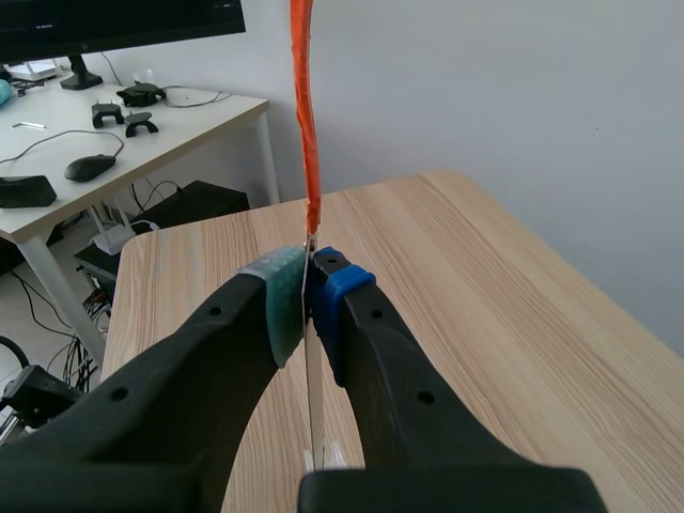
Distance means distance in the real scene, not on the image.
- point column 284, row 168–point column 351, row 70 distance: 0.429 metres.
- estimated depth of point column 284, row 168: 1.344 metres.
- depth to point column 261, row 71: 1.174 metres.
